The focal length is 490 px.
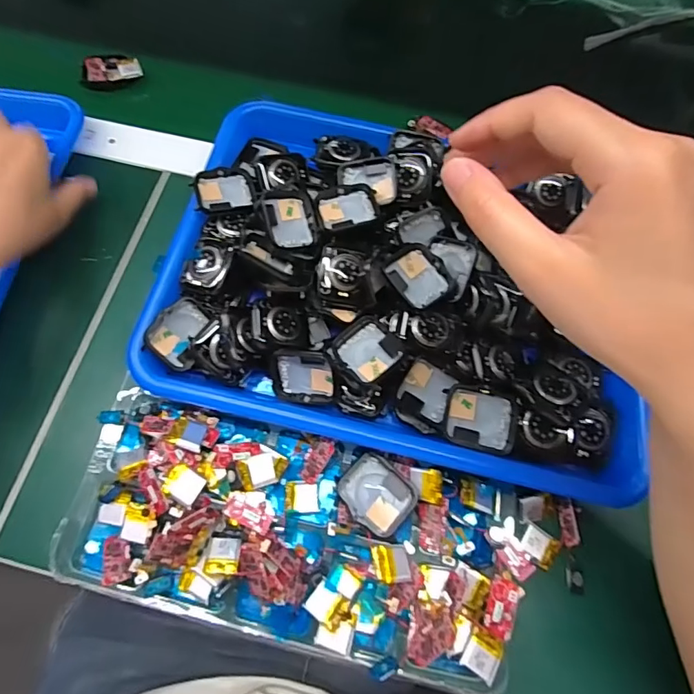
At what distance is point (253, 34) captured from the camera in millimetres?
1405

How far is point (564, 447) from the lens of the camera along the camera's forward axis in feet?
1.038

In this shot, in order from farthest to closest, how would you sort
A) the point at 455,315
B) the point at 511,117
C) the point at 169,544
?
the point at 455,315 → the point at 169,544 → the point at 511,117

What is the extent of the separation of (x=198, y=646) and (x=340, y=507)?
0.233 m

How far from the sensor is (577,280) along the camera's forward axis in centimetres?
17.0

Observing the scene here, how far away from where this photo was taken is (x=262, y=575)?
11.61 inches

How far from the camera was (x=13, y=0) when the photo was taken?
1216mm

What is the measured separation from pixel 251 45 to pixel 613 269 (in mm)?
1664

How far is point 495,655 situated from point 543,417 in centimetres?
12.9

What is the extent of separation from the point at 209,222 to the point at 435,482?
0.228 m

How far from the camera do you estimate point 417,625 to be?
0.998 feet

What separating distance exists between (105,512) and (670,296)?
1.025 ft

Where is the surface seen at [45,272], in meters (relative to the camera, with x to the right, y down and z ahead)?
(-0.237, -0.060, 0.368)

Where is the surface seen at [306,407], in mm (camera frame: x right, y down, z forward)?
(-27, 36, 325)

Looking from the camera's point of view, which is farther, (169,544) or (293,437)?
(293,437)

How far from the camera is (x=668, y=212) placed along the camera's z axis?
15.4 centimetres

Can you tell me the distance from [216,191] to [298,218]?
0.223 ft

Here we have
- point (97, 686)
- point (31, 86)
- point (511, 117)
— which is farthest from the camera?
point (31, 86)

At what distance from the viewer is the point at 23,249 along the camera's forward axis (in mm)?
289

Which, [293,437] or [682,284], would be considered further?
[293,437]

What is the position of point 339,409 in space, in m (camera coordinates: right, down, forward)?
(-0.006, 0.037, 0.324)

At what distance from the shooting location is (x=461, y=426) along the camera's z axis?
320mm

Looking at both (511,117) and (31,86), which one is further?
(31,86)
